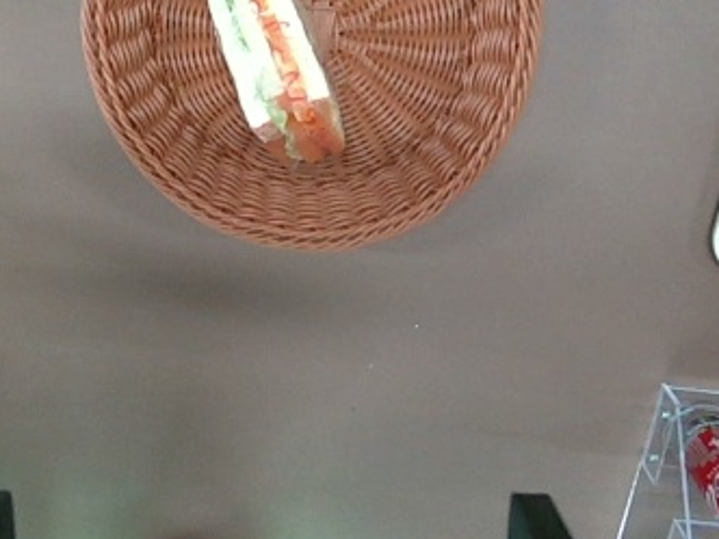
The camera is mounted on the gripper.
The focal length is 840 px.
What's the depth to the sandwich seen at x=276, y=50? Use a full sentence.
The sandwich seen at x=276, y=50 lies at roughly 49.3 centimetres from the camera.

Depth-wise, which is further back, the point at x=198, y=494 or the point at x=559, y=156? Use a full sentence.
Comparing the point at x=198, y=494 with the point at x=559, y=156, the object at greater depth is the point at x=198, y=494.

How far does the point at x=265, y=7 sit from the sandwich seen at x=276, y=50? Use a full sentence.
A straight line from the sandwich seen at x=276, y=50 to the point at x=265, y=7 would be 3.5 centimetres long.

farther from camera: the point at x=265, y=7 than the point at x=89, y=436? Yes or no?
No.

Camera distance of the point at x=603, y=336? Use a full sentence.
Judging by eye, the point at x=603, y=336 is 67.1 centimetres from the camera.

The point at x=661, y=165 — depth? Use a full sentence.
Judging by eye, the point at x=661, y=165 is 62.0 centimetres from the camera.

